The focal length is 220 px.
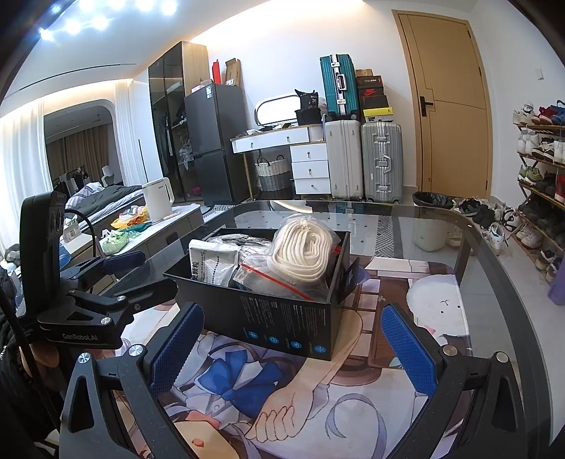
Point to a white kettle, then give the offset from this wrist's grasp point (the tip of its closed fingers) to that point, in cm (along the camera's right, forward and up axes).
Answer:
(157, 203), offset (-74.9, 87.9, 26.4)

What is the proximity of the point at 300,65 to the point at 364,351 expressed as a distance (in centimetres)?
257.9

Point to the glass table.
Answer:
[494, 268]

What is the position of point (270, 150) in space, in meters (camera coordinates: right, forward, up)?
(-0.265, 2.368, 1.107)

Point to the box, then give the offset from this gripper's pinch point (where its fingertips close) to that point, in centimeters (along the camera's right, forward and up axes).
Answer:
(282,317), offset (-0.9, 3.3, -2.0)

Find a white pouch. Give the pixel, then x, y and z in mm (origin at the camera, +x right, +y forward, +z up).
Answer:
(211, 261), at (-86, 216, -18)

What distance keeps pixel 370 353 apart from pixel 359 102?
6.395 feet

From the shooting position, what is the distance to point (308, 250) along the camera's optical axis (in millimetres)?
191

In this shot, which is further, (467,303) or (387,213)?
(387,213)

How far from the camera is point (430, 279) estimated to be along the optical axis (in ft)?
0.813

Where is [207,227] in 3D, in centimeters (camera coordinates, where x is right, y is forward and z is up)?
(-23.2, 55.5, 4.5)

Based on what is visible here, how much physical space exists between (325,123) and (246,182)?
1177 mm

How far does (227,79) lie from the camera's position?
2025mm

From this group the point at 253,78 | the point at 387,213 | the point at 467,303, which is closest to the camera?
the point at 467,303

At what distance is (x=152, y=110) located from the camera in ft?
7.140

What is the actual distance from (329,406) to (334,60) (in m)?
2.103

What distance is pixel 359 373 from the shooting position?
158mm

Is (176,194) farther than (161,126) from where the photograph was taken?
Yes

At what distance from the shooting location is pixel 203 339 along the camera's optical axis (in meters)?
0.209

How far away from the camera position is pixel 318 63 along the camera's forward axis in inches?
66.27

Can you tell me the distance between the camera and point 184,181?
2634mm
